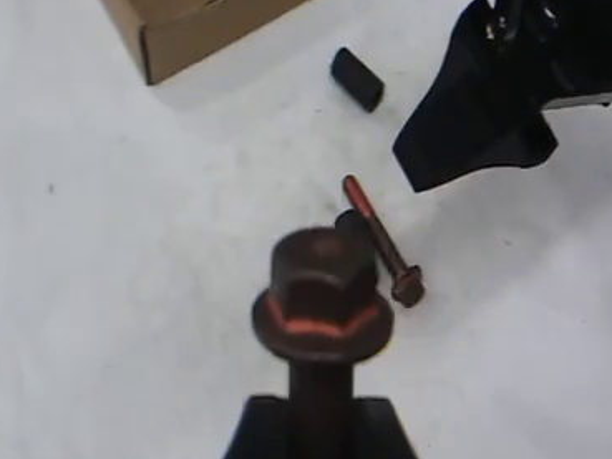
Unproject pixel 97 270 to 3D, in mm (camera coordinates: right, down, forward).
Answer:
(-107, 21, 420)

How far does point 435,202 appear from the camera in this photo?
1.463 feet

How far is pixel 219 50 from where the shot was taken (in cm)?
48.8

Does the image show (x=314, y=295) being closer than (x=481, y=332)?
Yes

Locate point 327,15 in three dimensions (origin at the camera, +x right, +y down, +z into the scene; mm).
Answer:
(13, -132, 502)

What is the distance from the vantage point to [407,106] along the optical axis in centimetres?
47.5

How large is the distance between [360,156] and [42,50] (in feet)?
0.66

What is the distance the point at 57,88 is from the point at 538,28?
305 millimetres

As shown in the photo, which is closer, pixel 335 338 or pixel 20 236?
pixel 335 338

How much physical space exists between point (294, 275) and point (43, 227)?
36.1cm

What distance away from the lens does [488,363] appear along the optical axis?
39.9cm

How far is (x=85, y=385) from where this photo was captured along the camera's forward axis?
0.39 m

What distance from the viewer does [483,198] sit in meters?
0.45

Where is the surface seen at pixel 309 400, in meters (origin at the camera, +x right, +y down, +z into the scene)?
(0.000, 0.021, 0.100)

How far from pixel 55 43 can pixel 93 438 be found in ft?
0.80

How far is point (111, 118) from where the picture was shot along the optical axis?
0.47 meters

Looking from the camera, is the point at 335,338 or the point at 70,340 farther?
the point at 70,340

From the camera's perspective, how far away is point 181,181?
0.45m

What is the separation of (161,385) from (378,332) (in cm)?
30.6

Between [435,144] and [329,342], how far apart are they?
23.1 cm

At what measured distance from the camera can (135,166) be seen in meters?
0.45
